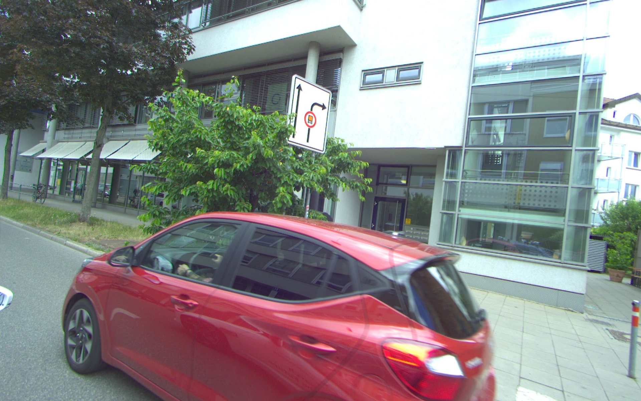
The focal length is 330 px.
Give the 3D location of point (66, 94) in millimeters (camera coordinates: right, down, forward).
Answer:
(-9551, -4156, 12326)

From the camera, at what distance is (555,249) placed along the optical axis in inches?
397

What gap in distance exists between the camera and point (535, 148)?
27.4ft

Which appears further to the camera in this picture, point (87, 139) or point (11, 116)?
point (87, 139)

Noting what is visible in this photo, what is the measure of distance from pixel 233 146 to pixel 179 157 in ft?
3.87

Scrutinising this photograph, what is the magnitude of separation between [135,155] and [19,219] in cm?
660

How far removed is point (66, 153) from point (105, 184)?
4.03m

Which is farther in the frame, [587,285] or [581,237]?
[581,237]

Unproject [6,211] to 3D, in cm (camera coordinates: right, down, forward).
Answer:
(-1106, 6, 1156)

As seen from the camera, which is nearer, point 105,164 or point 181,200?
point 181,200

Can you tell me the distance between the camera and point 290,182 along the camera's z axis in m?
5.48

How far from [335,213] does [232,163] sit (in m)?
6.72

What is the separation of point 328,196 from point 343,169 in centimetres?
90

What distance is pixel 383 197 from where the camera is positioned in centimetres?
1317

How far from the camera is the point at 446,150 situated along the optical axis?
9.90 m

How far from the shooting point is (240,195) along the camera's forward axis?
18.7 feet

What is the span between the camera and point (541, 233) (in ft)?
32.0

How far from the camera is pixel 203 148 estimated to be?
6.13 m

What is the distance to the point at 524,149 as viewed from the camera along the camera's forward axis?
27.8 ft

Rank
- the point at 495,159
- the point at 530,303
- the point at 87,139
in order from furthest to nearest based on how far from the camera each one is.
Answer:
the point at 87,139, the point at 495,159, the point at 530,303

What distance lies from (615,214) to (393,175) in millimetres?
16155

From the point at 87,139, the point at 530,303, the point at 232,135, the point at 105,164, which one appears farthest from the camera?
the point at 105,164

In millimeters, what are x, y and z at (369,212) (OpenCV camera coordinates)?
(2129, 106, 14718)
